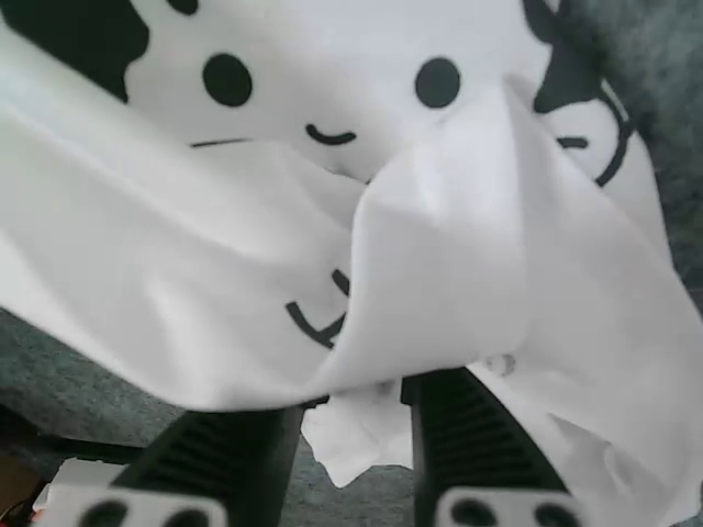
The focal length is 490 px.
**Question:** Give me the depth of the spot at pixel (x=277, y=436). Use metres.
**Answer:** 0.108

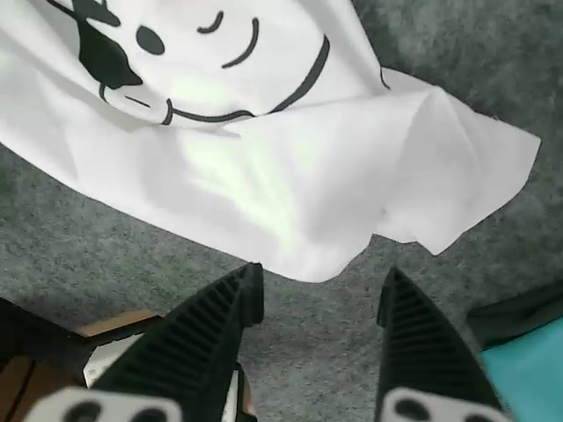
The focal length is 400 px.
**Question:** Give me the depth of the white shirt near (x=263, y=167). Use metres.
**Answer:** 0.179

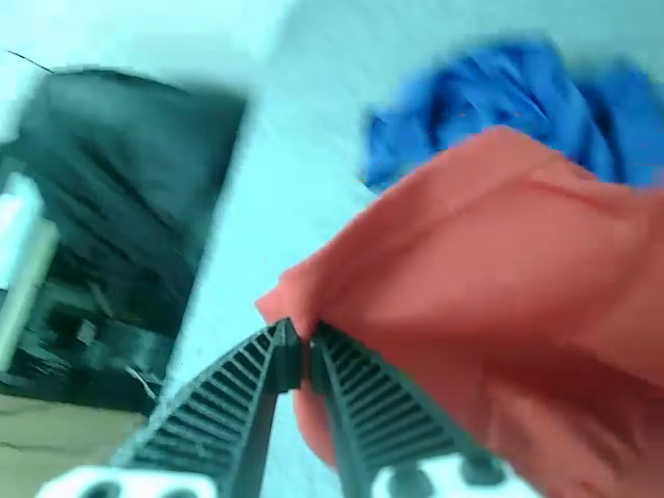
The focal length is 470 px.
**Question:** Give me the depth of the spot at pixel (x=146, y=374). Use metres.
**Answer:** 1.572

